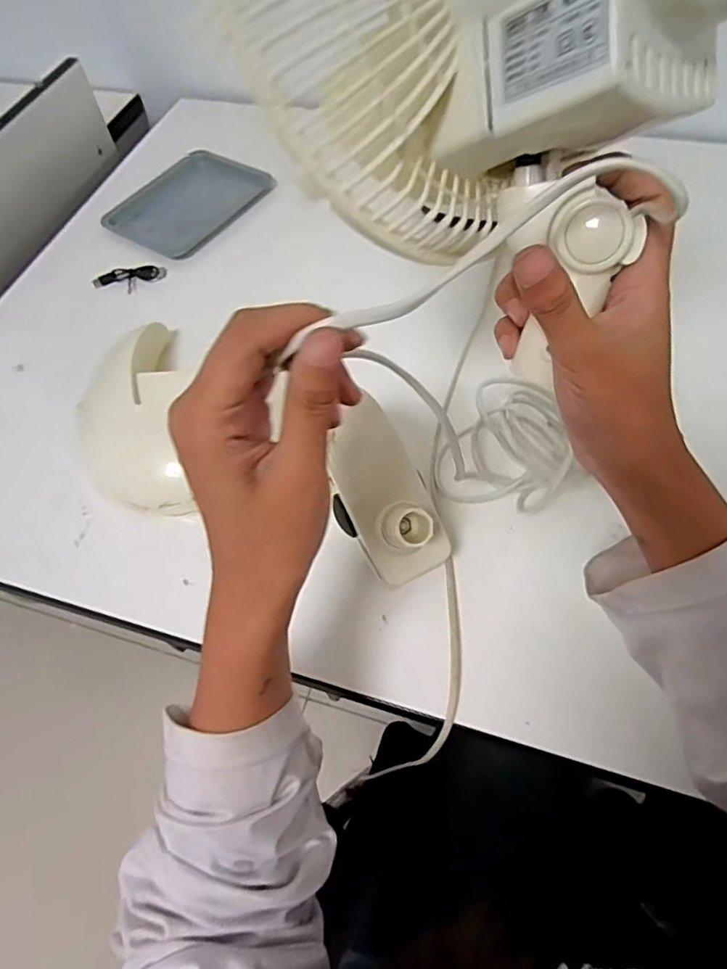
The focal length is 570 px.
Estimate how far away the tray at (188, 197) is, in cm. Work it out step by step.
Edges: (101, 223), (274, 182)
Actual size ~ 20.4 cm
Apparent size = sqrt((274 - 101)**2 + (223 - 182)**2) = 178 px
Distance = focal length * actual size / apparent size = 570 * 20.4 / 178 = 65.3 cm
